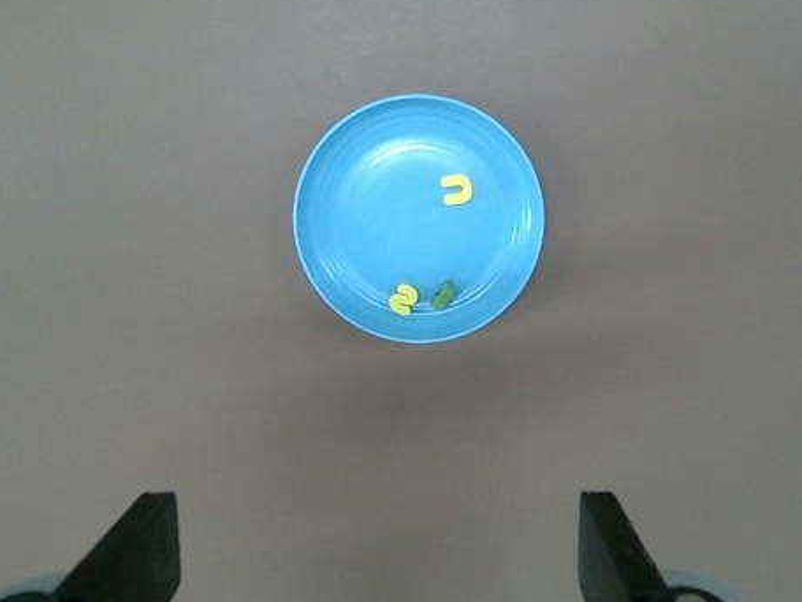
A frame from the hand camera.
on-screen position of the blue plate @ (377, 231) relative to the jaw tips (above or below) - Above
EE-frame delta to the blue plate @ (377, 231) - Left by 2.9 cm; up by 4.2 cm; forward by 39.9 cm
